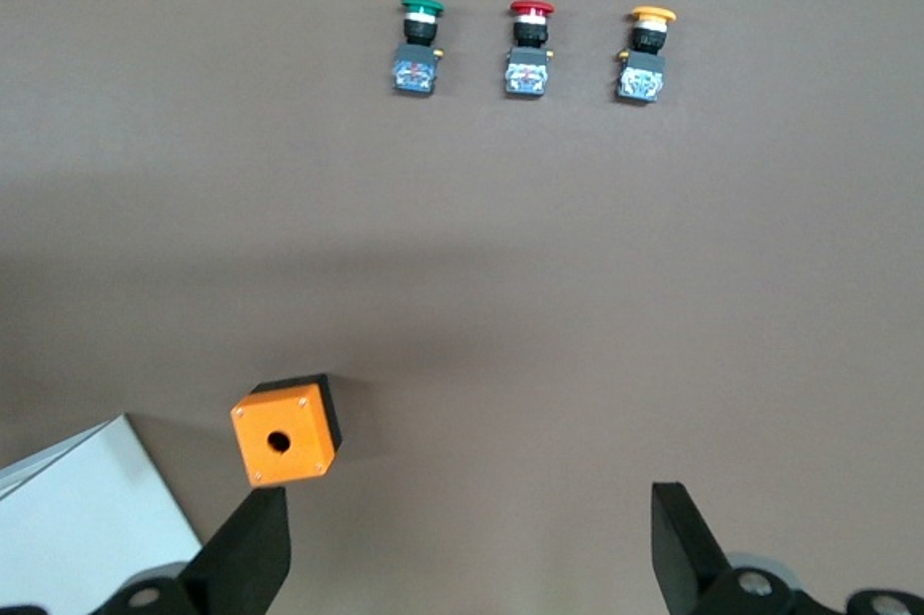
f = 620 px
* **the orange box near (x=285, y=420) left or right of hand:** left
* **gripper advance to level with the orange box near (x=285, y=420) (centimeters):** 39
